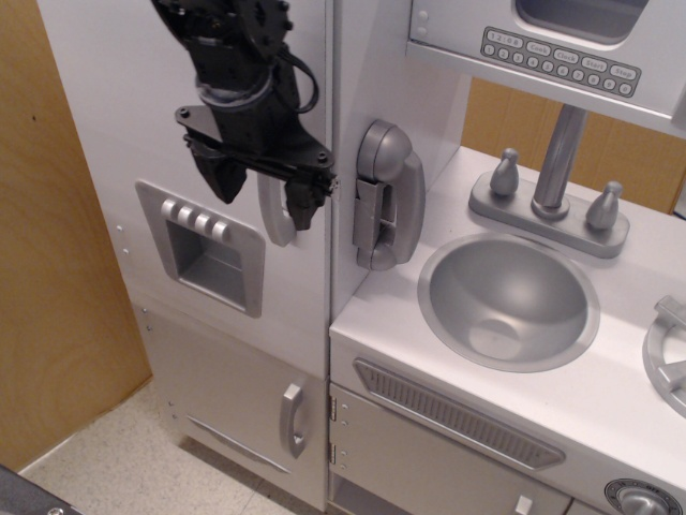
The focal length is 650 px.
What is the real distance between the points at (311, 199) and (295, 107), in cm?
5.3
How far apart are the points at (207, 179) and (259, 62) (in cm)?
11.4
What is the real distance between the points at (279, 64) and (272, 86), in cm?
1.6
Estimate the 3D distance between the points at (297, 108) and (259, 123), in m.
0.04
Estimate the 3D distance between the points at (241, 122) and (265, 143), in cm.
2.1
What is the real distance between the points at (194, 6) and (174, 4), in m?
0.01
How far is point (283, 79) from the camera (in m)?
0.35
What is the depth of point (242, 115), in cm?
33.6
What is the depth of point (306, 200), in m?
0.38
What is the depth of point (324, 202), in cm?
41.5
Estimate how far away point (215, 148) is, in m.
0.39
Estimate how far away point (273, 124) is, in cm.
36.0
